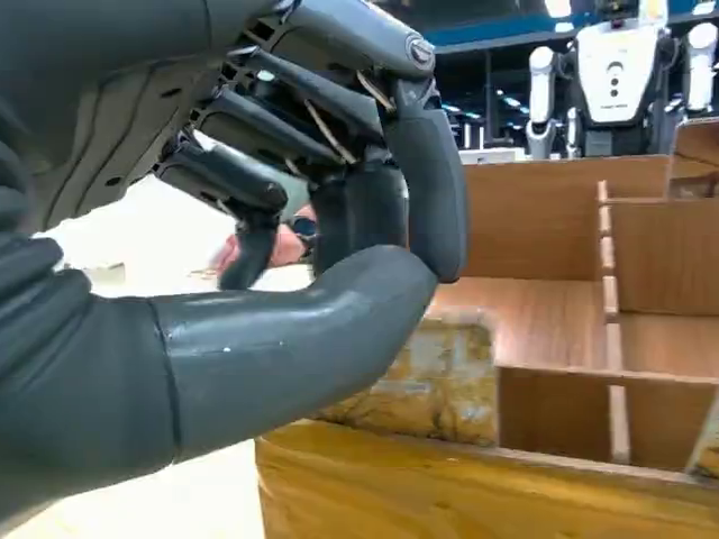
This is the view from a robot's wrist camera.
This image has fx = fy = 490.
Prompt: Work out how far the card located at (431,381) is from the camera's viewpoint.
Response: That's 0.122 metres.

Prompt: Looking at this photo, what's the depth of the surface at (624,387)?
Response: 0.132 metres from the camera.

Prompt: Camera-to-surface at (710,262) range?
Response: Looks like 0.201 metres.

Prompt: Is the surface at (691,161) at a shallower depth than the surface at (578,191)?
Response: Yes

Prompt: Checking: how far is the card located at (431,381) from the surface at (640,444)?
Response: It's about 0.068 metres.

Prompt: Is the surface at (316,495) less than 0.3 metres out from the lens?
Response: Yes

